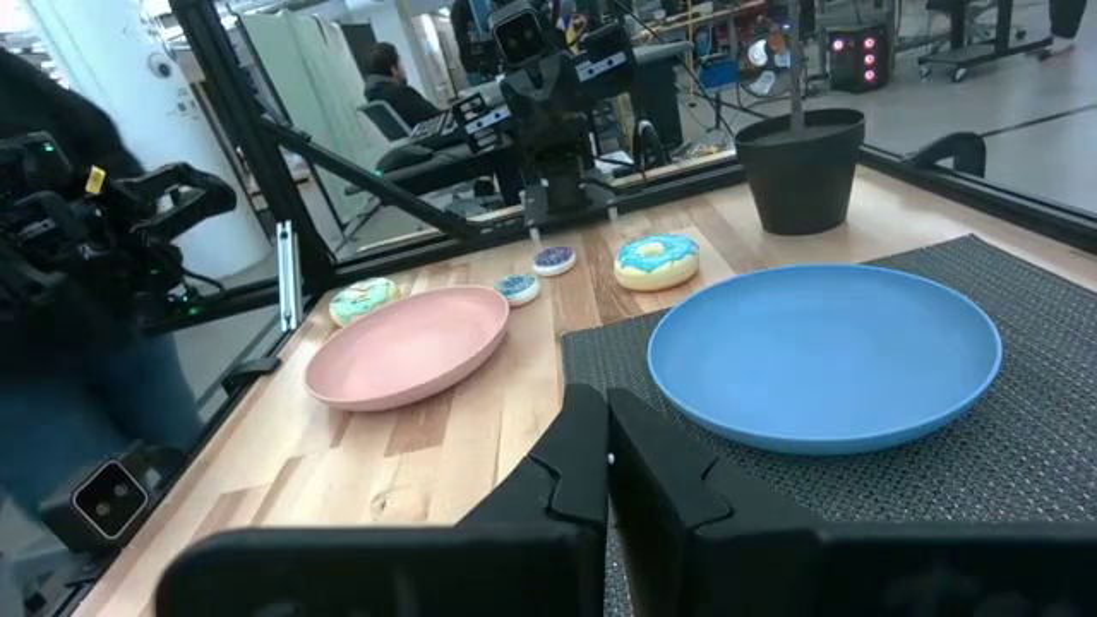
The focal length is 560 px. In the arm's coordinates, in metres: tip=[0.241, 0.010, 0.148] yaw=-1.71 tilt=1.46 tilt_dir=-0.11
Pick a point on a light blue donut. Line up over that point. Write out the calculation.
Light blue donut: pixel (679, 247)
Spot straight below the gripper: below the picture
Gap right in the picture ≈ 0.081 m
Gap up in the picture ≈ 0.413 m
Picture right, in the arm's axes = (cos(yaw), sin(yaw)) = (cos(-1.71), sin(-1.71)) = (-0.139, -0.990)
Picture up, in the arm's axes = (-sin(yaw), cos(yaw)) = (0.990, -0.139)
Move = gap right · picture right + gap up · picture up = 0.081 · (-0.139, -0.990) + 0.413 · (0.990, -0.139) = (0.398, -0.138) m
Target = tip + move = (0.241, 0.010) + (0.398, -0.138) = (0.639, -0.128) m
Distance to move = √(0.398² + (-0.138)²) = 0.421 m
Lined up before the move (within 0.02 m)? 0.421 ≥ 0.02, so no
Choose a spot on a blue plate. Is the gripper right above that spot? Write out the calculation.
Blue plate: pixel (816, 359)
Spot straight below the gripper: below the picture
Gap right in the picture ≈ 0.131 m
Gap up in the picture ≈ 0.222 m
Picture right, in the arm's axes = (cos(yaw), sin(yaw)) = (cos(-1.71), sin(-1.71)) = (-0.139, -0.990)
Picture up, in the arm's axes = (-sin(yaw), cos(yaw)) = (0.990, -0.139)
Move = gap right · picture right + gap up · picture up = 0.131 · (-0.139, -0.990) + 0.222 · (0.990, -0.139) = (0.202, -0.161) m
Target = tip + move = (0.241, 0.010) + (0.202, -0.161) = (0.443, -0.151) m
Distance to move = √(0.202² + (-0.161)²) = 0.258 m
Lined up (within 0.02 m)? 0.258 ≥ 0.02, so no
